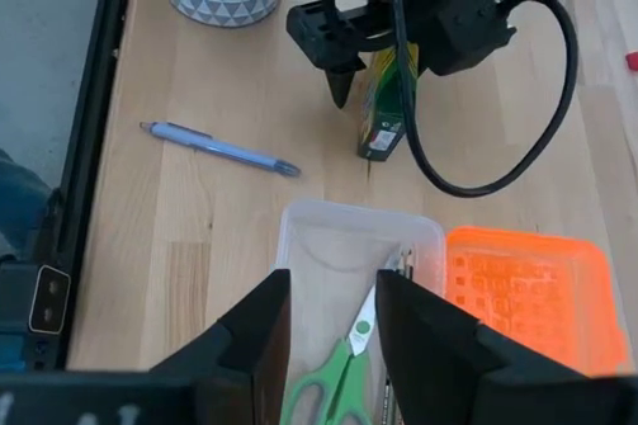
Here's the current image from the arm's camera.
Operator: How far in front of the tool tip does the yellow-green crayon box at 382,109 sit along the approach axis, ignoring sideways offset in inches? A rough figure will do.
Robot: 10 in.
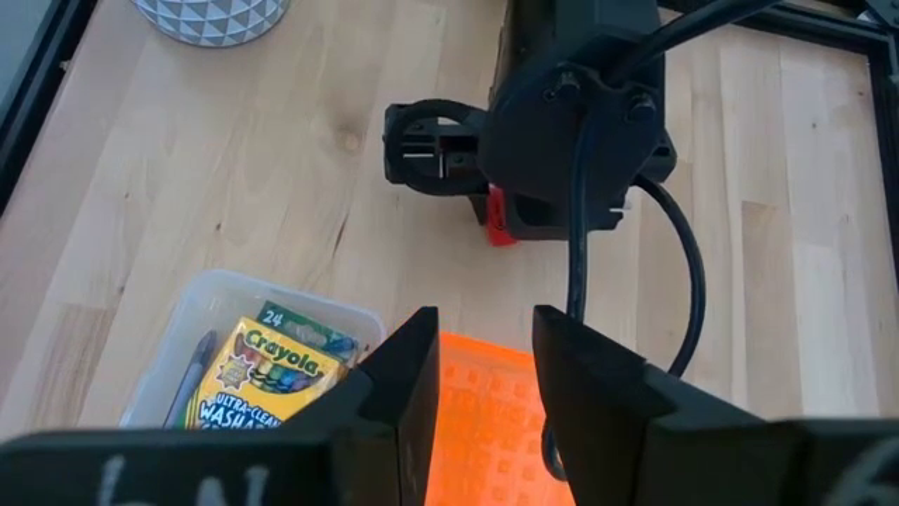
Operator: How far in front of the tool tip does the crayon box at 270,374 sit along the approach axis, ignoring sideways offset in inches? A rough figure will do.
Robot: 6 in.
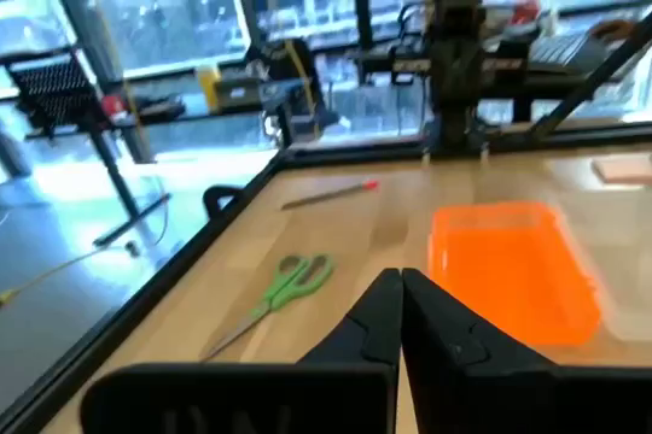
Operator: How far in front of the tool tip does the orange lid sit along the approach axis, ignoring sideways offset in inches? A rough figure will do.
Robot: 12 in.
